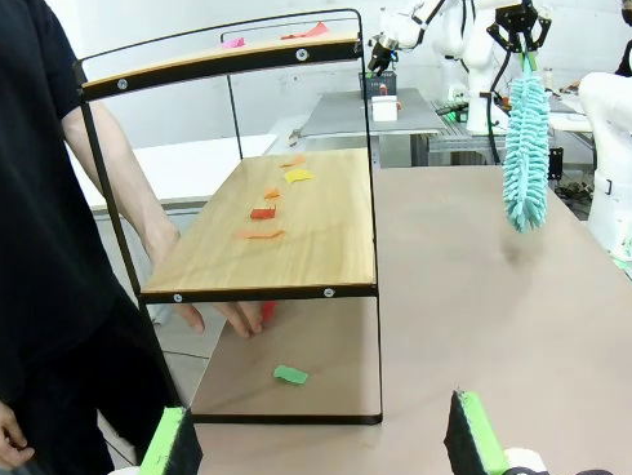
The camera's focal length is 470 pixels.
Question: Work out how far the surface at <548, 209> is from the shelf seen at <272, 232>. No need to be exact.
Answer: 63 cm

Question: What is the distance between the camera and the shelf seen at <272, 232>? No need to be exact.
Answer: 46 cm

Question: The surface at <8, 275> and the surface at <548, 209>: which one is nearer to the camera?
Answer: the surface at <8, 275>

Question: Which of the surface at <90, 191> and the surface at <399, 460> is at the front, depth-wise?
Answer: the surface at <399, 460>

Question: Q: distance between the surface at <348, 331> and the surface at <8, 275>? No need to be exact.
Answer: 44 cm

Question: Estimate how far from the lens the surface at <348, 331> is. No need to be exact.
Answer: 57 cm

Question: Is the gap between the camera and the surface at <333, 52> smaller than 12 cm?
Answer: no

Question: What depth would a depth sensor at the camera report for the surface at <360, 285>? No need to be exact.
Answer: 36 cm

